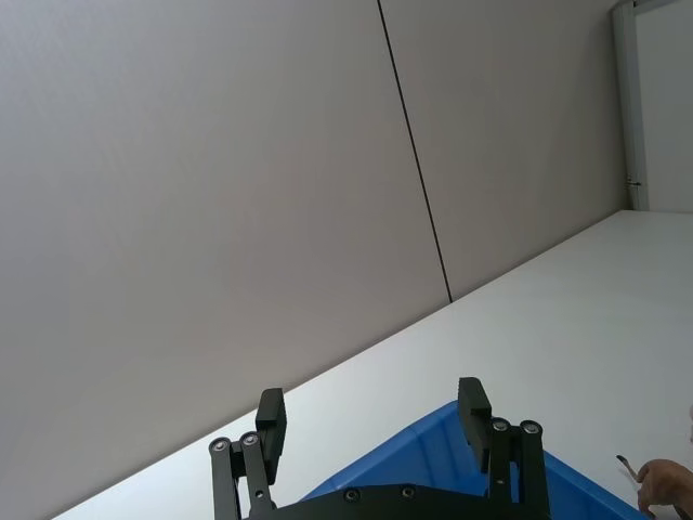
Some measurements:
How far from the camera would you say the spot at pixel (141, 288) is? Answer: The camera is 17.9 inches from the spot at pixel (141, 288).
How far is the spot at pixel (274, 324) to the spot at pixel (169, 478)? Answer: 7.7 inches
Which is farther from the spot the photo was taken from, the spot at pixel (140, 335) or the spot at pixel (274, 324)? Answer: the spot at pixel (274, 324)
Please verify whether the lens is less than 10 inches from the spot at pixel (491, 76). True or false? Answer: False.
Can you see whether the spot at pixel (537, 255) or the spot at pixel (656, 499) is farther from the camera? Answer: The spot at pixel (537, 255) lies farther out.
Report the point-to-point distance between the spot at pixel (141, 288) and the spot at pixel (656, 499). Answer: About 18.6 inches, straight-line.
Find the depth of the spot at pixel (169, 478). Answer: It's roughly 17.3 inches from the lens.
